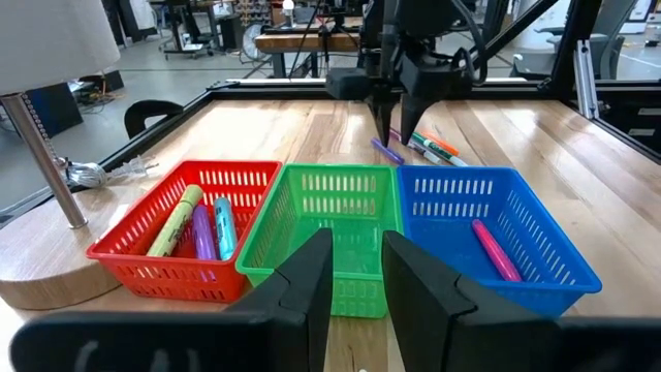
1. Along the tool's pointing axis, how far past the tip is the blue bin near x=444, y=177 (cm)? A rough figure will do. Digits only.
22
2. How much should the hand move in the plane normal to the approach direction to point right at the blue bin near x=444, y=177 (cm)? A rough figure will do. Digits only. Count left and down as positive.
[-10, 5]
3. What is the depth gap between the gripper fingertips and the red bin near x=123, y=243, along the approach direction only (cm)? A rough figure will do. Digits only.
15
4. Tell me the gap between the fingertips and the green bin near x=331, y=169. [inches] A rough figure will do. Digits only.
9
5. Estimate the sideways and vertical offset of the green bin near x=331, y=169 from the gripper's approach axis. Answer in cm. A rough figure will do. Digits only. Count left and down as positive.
[1, 4]
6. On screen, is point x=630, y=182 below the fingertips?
Nope
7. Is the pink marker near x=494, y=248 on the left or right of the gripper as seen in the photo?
right
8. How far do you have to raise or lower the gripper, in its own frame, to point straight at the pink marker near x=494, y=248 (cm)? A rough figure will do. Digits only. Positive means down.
10
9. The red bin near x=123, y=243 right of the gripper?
Nope
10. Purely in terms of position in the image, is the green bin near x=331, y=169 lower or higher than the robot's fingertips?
Higher
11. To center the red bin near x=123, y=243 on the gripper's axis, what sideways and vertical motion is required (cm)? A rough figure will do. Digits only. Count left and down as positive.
[18, 8]
